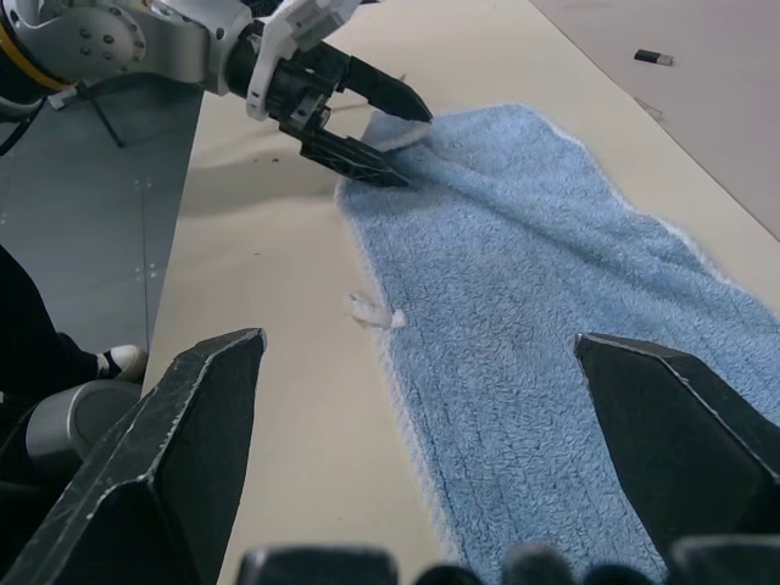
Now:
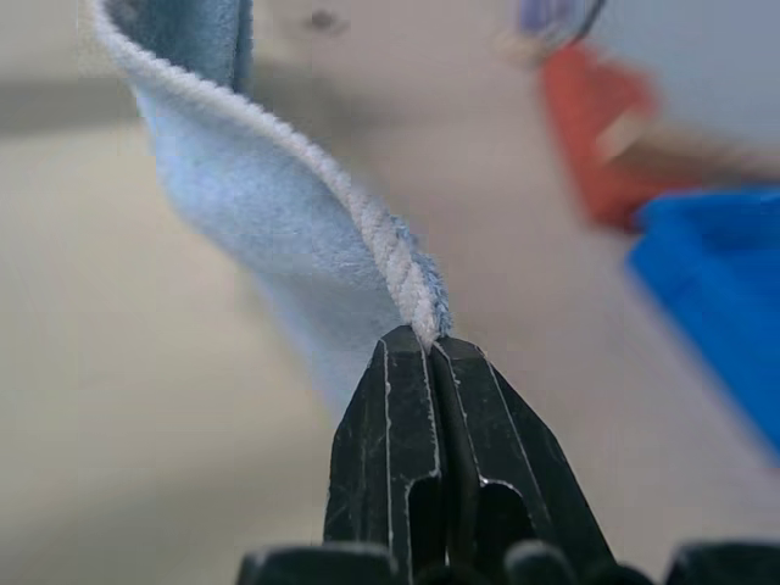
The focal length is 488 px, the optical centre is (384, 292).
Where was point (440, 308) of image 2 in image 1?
moved
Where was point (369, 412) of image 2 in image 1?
on the gripper
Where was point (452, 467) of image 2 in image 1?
on the gripper
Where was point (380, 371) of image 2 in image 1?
on the gripper
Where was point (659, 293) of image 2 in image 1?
out of view
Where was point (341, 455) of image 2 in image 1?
on the gripper
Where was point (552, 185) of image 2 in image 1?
out of view
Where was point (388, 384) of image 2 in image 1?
on the gripper
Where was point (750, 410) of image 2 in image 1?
out of view
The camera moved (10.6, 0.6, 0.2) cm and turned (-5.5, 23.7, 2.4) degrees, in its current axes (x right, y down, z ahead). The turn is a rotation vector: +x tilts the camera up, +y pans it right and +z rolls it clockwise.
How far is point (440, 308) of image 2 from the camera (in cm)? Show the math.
Match in image 1: it moved, so can't triangulate
Depth ≈ 9.4 cm
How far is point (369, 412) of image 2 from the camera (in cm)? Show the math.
Match in image 1: it moves with the camera, so can't triangulate
Depth ≈ 6.8 cm
